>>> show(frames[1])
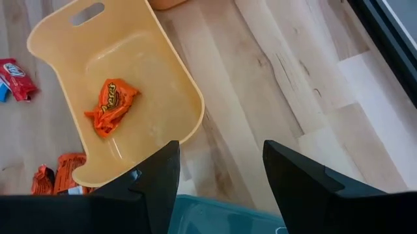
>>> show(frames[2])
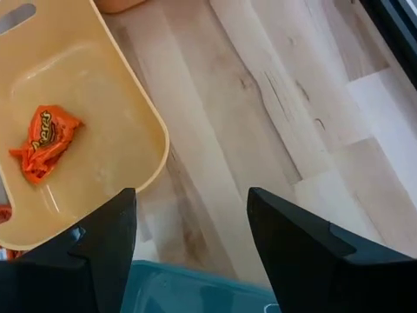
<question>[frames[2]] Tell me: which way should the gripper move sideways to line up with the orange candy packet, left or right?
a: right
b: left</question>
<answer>b: left</answer>
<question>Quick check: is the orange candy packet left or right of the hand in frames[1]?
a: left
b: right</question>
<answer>a: left</answer>
